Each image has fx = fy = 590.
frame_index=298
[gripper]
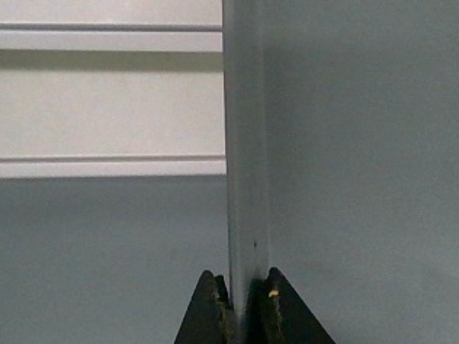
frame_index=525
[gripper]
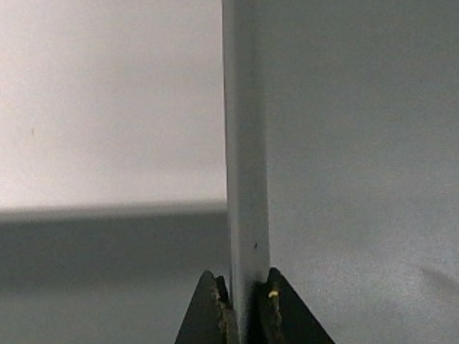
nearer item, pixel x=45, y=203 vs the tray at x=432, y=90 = tray at x=432, y=90
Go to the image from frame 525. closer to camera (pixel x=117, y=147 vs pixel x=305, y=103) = pixel x=305, y=103
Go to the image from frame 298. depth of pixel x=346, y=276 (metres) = 0.108
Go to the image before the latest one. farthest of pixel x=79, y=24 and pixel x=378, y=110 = pixel x=79, y=24
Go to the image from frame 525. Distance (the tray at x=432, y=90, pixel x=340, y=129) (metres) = 0.022
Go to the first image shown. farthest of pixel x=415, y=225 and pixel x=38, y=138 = pixel x=38, y=138
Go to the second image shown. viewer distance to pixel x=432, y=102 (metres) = 0.123
